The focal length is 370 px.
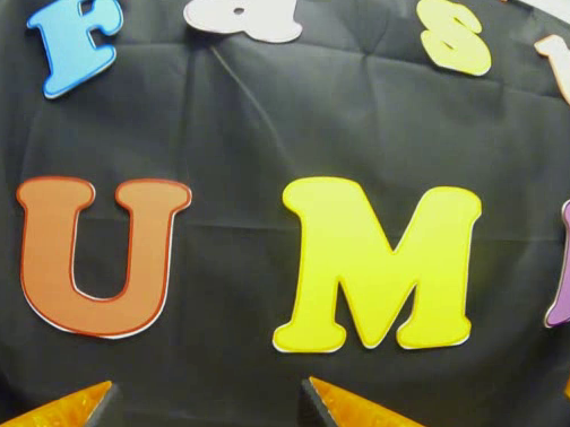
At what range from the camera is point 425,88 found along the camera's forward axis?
58.5 centimetres

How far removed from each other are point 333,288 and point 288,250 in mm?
90

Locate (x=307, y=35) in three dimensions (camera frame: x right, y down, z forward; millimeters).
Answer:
(54, -367, 587)

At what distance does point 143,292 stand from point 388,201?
0.404 meters

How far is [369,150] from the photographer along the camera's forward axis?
21.70 inches

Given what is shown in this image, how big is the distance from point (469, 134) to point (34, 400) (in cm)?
94.7

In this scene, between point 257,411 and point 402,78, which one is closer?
point 257,411

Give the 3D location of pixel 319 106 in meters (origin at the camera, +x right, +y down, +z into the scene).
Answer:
(0.060, -0.195, 0.560)

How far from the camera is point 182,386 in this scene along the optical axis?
47.9 cm

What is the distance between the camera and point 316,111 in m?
0.558

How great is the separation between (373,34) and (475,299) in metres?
0.561

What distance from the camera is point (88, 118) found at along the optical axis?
53.0 cm

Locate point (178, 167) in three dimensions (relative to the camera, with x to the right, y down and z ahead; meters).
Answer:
(-0.163, -0.082, 0.538)

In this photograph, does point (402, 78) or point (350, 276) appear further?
point (402, 78)

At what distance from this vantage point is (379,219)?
20.87 inches

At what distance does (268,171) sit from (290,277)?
18.0 cm

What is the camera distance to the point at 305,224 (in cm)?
51.8

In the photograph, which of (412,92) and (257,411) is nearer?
(257,411)

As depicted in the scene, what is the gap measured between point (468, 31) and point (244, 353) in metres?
0.842

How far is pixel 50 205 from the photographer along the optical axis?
500 mm

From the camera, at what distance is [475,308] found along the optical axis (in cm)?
53.3
